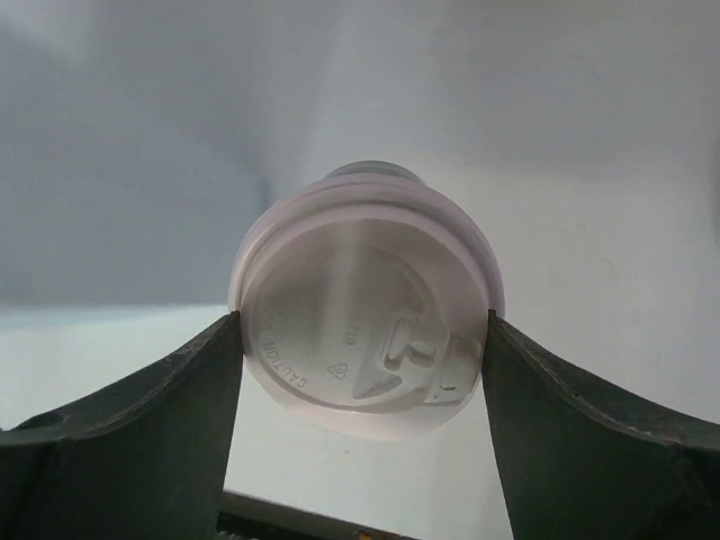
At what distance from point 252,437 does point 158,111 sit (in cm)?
30.7

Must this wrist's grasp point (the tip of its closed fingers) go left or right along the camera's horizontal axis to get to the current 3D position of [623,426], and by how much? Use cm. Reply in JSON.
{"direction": "right", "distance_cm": 3.7}

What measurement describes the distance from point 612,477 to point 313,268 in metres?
0.091

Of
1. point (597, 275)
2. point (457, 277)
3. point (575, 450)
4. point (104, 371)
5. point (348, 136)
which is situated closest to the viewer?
point (575, 450)

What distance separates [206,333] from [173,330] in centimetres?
33.6

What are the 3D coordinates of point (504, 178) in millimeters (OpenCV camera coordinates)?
(116, -73, 386)

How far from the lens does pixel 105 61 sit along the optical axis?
1.528 ft

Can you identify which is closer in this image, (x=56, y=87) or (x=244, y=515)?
(x=244, y=515)

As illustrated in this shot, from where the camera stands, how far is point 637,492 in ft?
0.206

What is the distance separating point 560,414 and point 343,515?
0.359m

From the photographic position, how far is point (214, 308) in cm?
42.9

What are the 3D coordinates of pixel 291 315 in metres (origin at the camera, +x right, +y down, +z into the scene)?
(-0.020, 0.014, 0.145)

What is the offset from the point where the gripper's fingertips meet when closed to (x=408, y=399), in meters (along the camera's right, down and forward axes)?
(0.014, 0.024, 0.003)

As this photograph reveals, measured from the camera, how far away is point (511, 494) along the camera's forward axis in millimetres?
118

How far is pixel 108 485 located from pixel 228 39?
45.1cm

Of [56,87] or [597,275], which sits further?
[56,87]

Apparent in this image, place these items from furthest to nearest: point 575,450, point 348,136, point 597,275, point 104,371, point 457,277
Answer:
point 104,371 > point 348,136 > point 597,275 > point 457,277 > point 575,450

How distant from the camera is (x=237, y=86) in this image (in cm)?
43.7

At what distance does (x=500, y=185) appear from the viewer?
0.386 meters

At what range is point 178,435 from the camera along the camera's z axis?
0.093m

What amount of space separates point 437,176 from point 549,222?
9.6 centimetres

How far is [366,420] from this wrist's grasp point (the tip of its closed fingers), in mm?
32

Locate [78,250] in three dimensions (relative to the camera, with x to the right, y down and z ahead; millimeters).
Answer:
(-266, -19, 460)

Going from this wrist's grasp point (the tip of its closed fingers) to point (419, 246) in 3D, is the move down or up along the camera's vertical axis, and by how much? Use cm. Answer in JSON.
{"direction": "up", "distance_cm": 2.3}

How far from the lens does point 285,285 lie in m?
0.142

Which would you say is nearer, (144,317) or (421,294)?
(421,294)

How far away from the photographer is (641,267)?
36.2 centimetres
